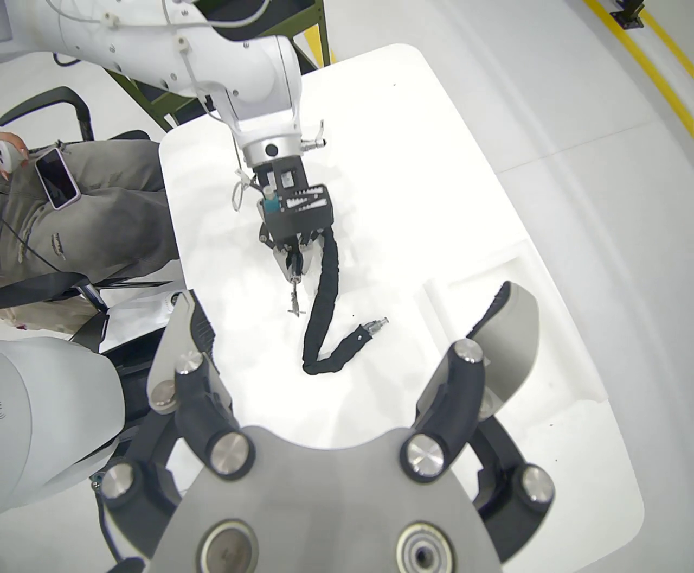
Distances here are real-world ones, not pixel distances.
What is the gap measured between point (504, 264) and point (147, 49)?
50.8cm

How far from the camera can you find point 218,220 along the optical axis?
1.604ft

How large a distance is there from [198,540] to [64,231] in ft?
2.639

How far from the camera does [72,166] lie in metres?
0.595

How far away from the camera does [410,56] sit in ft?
1.689

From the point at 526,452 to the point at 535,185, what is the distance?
1.095 metres

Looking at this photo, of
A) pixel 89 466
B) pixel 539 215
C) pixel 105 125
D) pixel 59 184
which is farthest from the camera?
pixel 105 125

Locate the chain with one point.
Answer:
(325, 305)

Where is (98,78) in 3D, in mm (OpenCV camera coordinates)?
(-1503, -1256, 1486)

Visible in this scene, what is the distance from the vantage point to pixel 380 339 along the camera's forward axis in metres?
0.420

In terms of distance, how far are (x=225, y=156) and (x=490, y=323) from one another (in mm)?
575

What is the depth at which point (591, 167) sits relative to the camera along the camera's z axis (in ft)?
3.407

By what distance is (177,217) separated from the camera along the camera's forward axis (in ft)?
1.633

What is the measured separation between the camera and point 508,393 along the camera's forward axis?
7.6 cm

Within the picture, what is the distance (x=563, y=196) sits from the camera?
102.7 cm

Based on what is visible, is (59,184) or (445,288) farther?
(59,184)

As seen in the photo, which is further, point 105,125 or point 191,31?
point 105,125

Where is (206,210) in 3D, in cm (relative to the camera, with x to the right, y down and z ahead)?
(-25.2, -12.8, 49.5)
